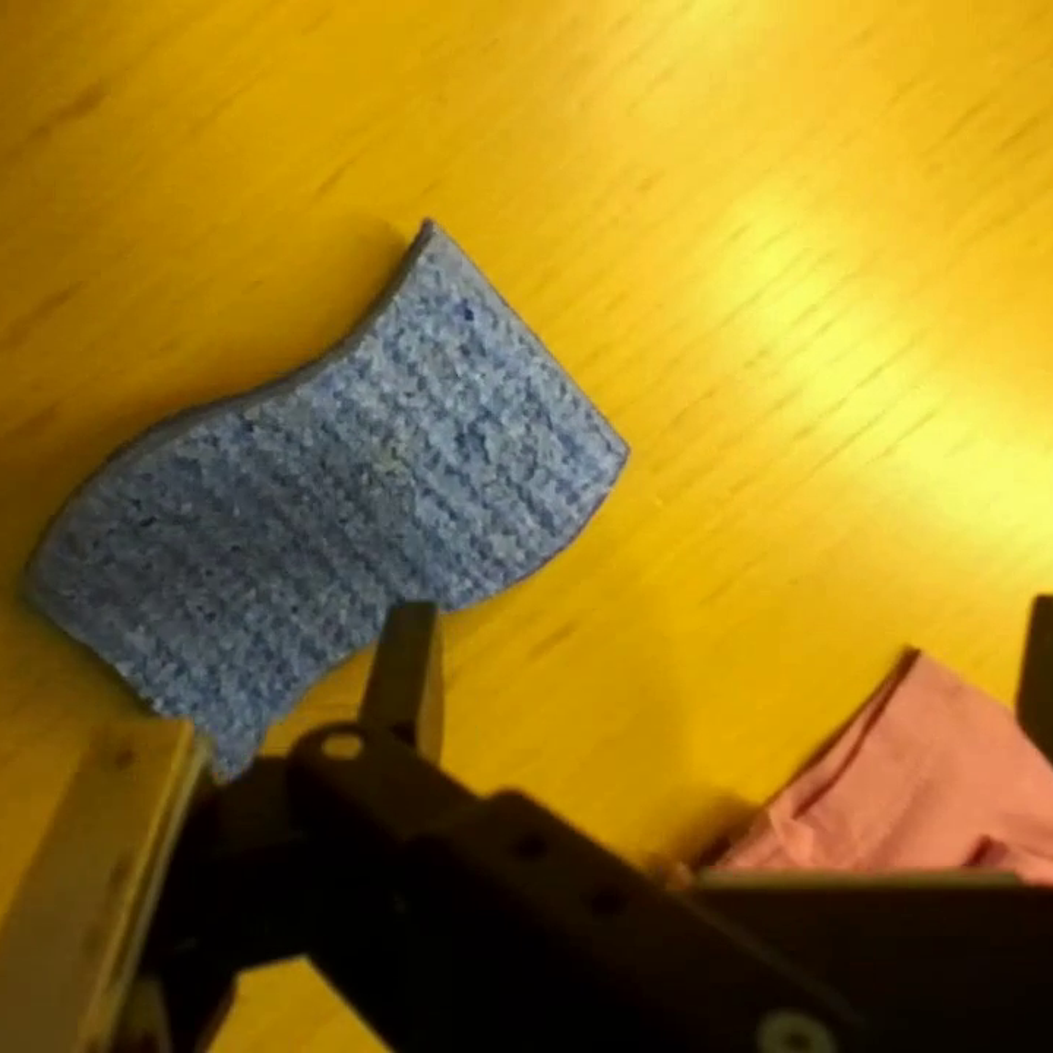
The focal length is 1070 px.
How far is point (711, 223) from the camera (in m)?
0.245
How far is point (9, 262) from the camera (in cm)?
22.4
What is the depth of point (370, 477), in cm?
22.5
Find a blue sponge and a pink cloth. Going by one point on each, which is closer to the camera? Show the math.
Blue sponge: pixel (386, 480), depth ≈ 22.6 cm
Pink cloth: pixel (932, 791), depth ≈ 27.0 cm
Compare the depths: 22.6 < 27.0
Closer: blue sponge
